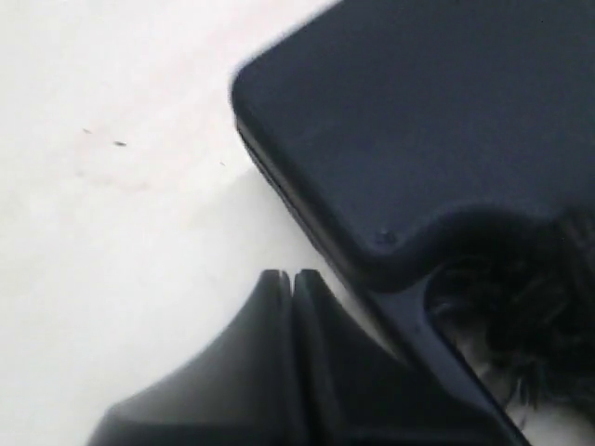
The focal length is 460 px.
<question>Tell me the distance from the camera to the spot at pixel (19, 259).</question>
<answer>21.1 centimetres</answer>
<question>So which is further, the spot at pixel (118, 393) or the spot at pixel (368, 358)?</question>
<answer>the spot at pixel (118, 393)</answer>
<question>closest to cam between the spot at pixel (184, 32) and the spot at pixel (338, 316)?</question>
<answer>the spot at pixel (338, 316)</answer>
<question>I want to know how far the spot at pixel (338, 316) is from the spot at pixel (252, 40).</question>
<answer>18.3 centimetres</answer>
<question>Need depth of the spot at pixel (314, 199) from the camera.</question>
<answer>12.9 centimetres</answer>
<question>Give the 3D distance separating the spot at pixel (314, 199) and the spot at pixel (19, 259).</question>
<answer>15.8 centimetres</answer>
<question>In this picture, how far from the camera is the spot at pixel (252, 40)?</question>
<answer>23.6 centimetres</answer>
